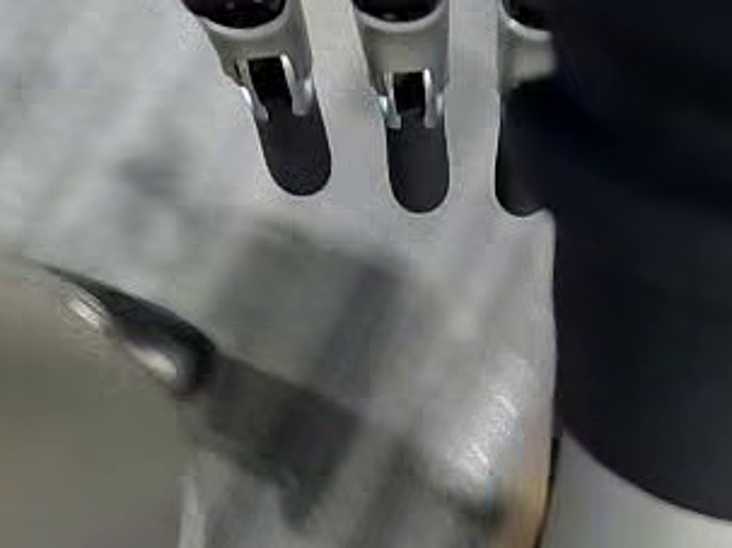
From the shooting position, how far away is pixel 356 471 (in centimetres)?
53.5

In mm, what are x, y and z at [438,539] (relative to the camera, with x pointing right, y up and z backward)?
(53, -202, -532)

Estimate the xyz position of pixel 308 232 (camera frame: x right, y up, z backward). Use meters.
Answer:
(-0.040, 0.028, -0.565)

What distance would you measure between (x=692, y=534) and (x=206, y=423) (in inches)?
19.01

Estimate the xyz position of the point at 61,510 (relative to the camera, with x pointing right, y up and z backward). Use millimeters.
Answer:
(-50, -40, -128)

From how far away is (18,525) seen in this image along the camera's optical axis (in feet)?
0.396

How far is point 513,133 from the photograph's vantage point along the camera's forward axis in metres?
0.078

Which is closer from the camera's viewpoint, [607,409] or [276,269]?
[607,409]

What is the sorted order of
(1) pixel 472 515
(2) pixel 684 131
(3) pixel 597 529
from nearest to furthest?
(2) pixel 684 131
(3) pixel 597 529
(1) pixel 472 515

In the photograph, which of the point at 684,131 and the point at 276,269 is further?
the point at 276,269

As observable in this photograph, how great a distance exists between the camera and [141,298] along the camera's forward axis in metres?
0.541

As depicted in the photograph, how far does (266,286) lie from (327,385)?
83mm

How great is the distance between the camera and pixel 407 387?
1.809 feet

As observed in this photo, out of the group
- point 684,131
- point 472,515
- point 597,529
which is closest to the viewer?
point 684,131

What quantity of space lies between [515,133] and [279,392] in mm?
479

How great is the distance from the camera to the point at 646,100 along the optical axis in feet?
0.207

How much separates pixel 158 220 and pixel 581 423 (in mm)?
501

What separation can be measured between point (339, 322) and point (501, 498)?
185 mm

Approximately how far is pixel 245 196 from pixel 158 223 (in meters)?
0.061

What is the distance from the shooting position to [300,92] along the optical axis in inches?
7.01

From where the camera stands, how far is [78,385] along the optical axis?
0.147 metres

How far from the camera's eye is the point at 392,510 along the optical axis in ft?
1.750
